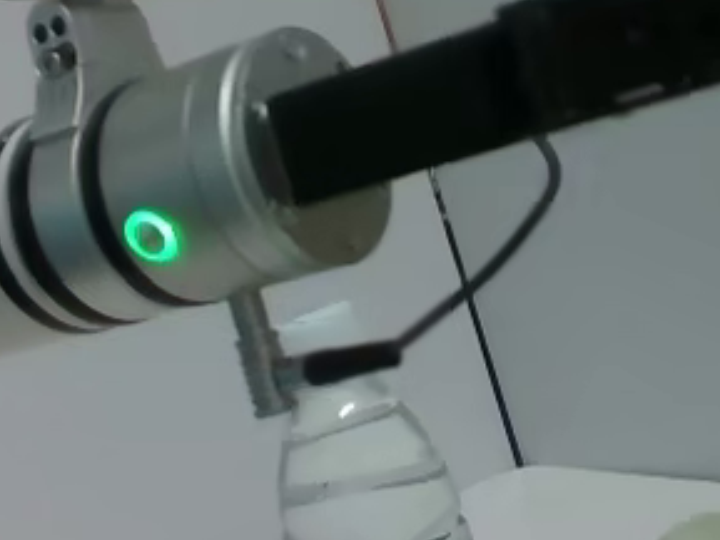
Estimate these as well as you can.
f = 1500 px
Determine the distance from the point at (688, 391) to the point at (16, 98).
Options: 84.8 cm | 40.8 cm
40.8 cm

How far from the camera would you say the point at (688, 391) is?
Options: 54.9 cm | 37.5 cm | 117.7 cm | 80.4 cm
80.4 cm

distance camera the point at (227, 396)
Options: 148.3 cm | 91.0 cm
91.0 cm

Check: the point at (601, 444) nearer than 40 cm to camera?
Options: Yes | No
No

